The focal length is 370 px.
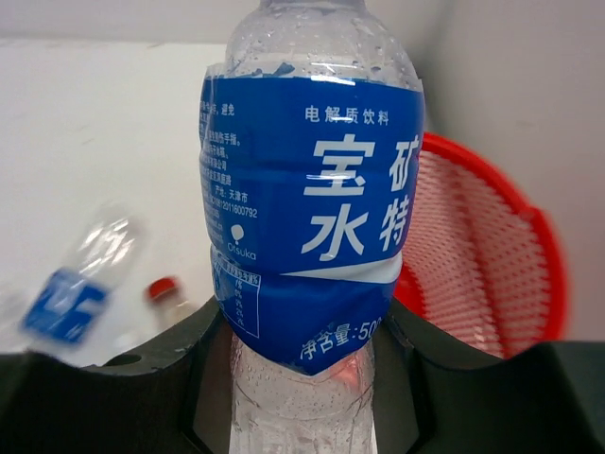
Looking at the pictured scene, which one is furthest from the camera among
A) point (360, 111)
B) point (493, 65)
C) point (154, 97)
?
point (154, 97)

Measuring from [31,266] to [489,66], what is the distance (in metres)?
0.681

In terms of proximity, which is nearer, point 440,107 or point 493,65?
point 493,65

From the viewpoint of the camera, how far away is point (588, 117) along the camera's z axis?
0.389 meters

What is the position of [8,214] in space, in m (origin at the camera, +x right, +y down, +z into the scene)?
(-0.393, -0.020, 0.483)

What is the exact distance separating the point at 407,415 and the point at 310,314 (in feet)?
0.097

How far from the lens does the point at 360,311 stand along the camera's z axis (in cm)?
9.4

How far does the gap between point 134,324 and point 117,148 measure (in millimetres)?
262

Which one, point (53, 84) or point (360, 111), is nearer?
point (360, 111)

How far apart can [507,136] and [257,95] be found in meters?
0.532

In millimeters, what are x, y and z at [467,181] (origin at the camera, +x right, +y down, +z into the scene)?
(156, -47, 361)

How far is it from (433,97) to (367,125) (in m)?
0.708

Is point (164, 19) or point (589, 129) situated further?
point (164, 19)

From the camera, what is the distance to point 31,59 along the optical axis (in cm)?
58.1

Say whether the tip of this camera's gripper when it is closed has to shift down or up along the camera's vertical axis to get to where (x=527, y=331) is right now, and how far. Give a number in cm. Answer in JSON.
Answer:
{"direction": "down", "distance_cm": 6.4}

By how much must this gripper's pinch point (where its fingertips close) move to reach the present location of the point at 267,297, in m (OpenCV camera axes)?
(-0.007, -0.007, -0.062)

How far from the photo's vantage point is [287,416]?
13.6cm

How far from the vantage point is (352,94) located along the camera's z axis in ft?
0.243

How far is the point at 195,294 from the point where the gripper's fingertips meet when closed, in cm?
36.0

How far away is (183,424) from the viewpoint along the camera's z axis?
0.238ft

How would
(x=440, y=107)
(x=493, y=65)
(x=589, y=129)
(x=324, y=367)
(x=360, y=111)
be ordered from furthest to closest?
(x=440, y=107) > (x=493, y=65) > (x=589, y=129) > (x=324, y=367) > (x=360, y=111)

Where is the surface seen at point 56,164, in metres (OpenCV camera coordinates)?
(-0.354, -0.092, 0.519)

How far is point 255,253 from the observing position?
0.085m

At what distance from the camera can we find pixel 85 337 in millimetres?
438

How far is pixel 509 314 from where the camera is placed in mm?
350

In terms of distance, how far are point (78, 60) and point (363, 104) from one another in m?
0.687

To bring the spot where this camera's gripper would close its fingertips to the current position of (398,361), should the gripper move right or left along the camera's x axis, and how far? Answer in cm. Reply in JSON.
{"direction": "right", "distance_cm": 2.3}
